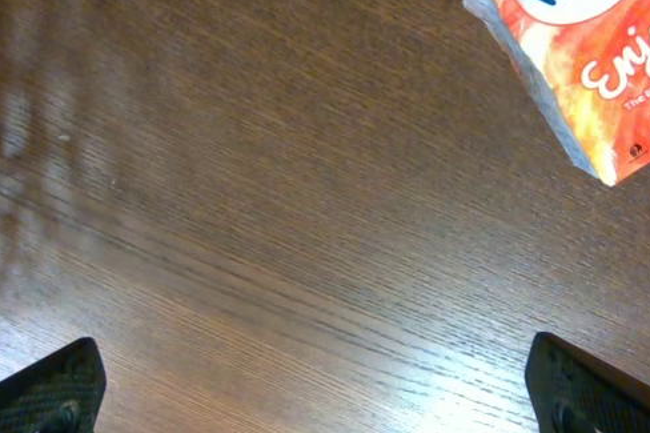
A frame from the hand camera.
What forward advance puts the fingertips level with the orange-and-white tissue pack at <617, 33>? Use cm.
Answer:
5.4 cm
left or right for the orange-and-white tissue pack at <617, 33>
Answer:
right
